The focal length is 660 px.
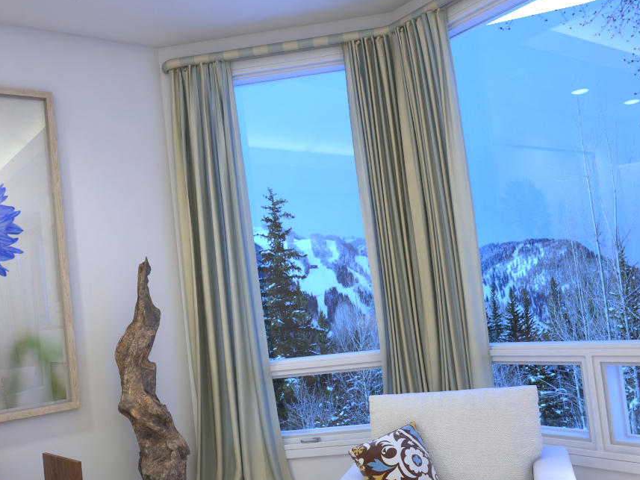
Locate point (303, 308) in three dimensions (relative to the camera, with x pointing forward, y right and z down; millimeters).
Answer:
(3376, -85, 352)

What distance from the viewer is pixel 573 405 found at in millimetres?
2674

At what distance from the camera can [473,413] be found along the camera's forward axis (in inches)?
95.0

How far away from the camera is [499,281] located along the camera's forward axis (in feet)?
9.87

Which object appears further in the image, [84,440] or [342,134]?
[342,134]

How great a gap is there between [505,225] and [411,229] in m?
0.46

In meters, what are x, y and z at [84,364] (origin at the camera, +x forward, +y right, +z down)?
(3.00, -1.09, 0.58)

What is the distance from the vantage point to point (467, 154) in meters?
3.14

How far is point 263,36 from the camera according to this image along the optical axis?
3.43m

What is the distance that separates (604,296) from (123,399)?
6.77 feet

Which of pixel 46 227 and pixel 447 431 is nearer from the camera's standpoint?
pixel 447 431

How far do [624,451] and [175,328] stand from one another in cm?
207

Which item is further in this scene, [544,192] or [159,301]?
[159,301]

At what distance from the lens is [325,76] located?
11.4 ft

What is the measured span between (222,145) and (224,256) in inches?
22.0

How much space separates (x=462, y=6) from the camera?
3030 millimetres

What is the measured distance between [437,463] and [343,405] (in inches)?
36.2

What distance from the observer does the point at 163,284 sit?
330cm

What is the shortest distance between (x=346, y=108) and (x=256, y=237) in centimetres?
81

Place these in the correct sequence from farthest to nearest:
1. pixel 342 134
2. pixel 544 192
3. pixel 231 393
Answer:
pixel 342 134 > pixel 231 393 > pixel 544 192

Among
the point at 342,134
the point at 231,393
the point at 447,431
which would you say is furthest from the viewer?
the point at 342,134

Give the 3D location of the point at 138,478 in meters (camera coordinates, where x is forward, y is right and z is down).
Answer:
(3.08, -0.87, 1.14)

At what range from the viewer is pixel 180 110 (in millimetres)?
3364
